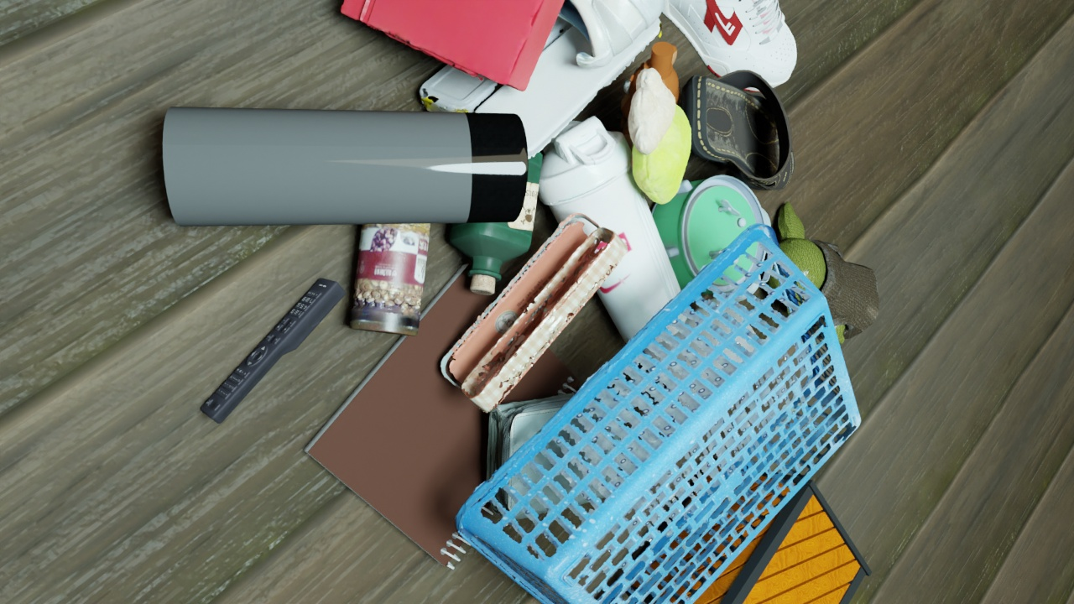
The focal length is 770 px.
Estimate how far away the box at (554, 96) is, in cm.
67.8
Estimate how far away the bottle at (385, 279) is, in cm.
62.8
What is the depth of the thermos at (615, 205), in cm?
72.8
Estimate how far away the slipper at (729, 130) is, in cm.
79.8
